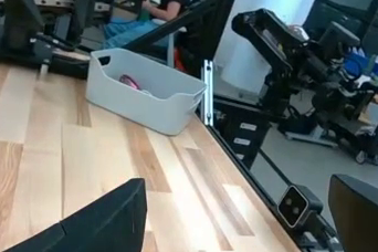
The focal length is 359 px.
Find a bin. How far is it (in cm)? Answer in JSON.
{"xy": [148, 102], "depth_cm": 57.2}
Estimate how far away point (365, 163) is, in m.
3.665
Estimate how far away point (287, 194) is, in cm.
48.8
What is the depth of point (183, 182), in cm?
48.8
